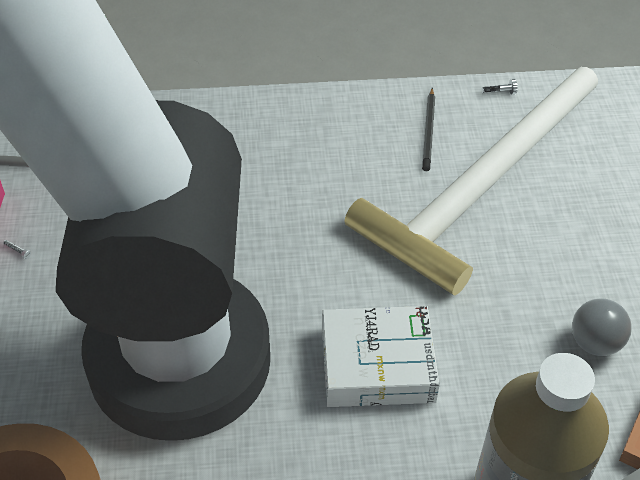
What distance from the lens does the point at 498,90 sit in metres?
0.917

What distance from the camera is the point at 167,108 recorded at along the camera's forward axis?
0.598 meters

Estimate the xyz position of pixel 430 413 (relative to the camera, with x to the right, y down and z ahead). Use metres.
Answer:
(0.079, 0.125, 0.699)

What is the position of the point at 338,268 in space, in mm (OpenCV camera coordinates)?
(15, 23, 785)

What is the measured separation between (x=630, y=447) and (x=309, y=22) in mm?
1985

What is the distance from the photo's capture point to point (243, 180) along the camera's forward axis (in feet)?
2.782

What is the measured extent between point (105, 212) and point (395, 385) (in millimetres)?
254

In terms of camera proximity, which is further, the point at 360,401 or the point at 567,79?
the point at 567,79

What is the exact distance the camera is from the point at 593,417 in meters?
0.551

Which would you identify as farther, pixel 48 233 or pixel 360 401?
pixel 48 233

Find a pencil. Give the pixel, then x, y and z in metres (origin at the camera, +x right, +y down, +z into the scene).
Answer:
(428,131), at (0.098, -0.098, 0.880)

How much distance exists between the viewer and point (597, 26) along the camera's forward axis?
250.5 cm

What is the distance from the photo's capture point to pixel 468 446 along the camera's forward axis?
682 mm

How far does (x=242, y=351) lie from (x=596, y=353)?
0.260 metres

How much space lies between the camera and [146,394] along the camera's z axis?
66.7 centimetres

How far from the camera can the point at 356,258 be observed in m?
0.792

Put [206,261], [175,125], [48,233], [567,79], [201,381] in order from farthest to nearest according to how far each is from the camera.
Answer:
[567,79] > [48,233] > [201,381] > [175,125] > [206,261]

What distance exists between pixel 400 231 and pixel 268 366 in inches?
6.18

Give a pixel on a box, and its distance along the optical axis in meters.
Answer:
(379, 356), 0.700 meters
